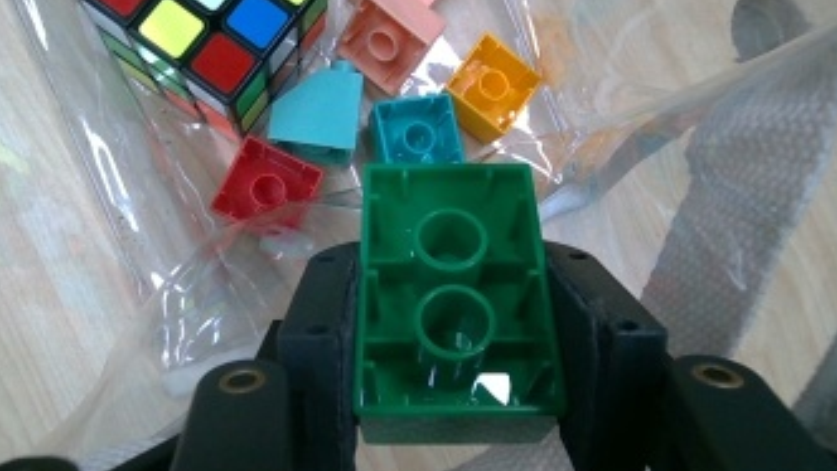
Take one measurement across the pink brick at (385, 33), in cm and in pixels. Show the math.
Physical size ≈ 3.1 cm
Edge pixels: (356, 12), (419, 58)
Size in the image = √((419 - 356)² + (58 - 12)²) = 78 px
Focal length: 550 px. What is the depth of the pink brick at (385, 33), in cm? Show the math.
Distance = focal length · physical size / size in the image = 550 · 3.1 / 78 = 21.9 cm
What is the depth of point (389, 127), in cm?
21.9
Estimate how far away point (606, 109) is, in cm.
26.3
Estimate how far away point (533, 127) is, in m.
0.253
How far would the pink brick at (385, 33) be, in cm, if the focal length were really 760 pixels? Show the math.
Distance = focal length · physical size / size in the image = 760 · 3.1 / 78 = 30.2 cm
